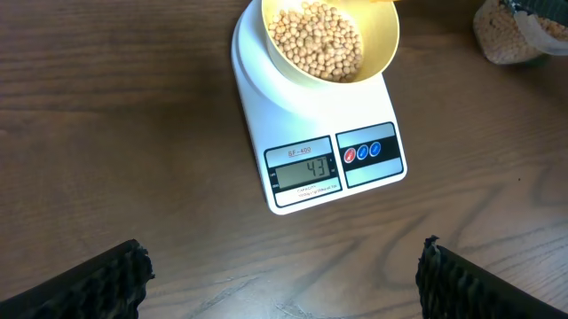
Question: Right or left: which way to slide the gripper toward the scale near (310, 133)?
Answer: right

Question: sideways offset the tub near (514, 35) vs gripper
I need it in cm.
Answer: right by 25.6 cm

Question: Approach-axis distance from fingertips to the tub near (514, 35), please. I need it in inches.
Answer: 11.0 in

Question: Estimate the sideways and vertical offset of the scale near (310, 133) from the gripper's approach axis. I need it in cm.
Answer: right by 2.3 cm; down by 2.6 cm

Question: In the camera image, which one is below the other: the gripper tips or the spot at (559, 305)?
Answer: the spot at (559, 305)

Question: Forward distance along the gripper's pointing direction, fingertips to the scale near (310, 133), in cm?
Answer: 18.7 cm

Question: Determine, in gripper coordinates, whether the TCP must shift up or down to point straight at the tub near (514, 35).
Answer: up

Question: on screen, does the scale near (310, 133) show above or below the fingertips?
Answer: above

